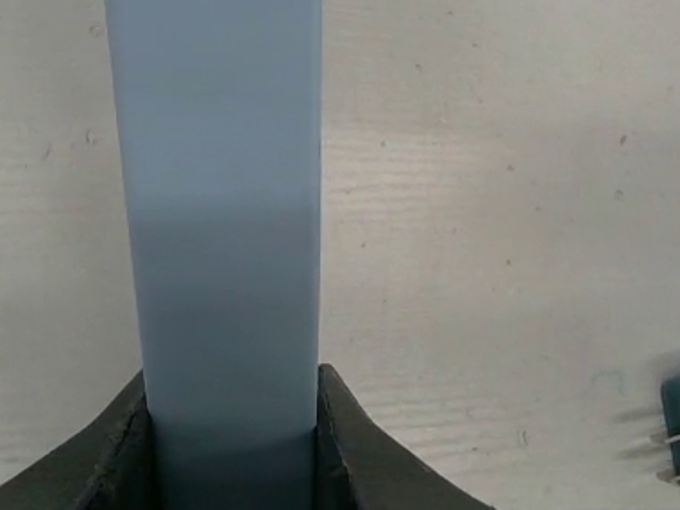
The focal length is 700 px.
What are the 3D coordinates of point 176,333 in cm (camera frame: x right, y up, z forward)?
(-2.4, -1.1, 9.9)

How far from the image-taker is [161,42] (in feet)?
0.276

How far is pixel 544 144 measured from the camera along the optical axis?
237 mm

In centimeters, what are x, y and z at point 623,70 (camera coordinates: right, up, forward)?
(9.7, 6.3, 24.8)

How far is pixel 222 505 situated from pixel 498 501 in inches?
5.67

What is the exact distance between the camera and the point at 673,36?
0.836 feet

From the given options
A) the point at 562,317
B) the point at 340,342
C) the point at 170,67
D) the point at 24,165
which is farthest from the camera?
the point at 562,317

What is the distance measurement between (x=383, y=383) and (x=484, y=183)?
72mm

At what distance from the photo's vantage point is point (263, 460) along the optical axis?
107 millimetres

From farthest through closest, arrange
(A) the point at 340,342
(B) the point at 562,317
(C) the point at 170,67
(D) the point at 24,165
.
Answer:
(B) the point at 562,317 → (A) the point at 340,342 → (D) the point at 24,165 → (C) the point at 170,67

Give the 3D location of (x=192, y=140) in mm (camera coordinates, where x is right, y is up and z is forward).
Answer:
(-19, 15, 89)

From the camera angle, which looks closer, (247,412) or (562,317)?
(247,412)

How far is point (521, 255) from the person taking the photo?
0.766ft

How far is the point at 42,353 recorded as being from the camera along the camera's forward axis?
0.612ft

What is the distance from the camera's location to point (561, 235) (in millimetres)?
238

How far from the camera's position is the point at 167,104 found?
87 mm

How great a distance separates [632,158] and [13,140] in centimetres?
20.0

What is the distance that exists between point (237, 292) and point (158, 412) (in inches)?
0.98

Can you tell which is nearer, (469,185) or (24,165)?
(24,165)

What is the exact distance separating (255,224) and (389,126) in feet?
0.440

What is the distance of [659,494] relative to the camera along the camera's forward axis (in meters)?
0.248

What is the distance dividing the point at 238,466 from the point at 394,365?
0.116 metres

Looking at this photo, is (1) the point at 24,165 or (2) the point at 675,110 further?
(2) the point at 675,110
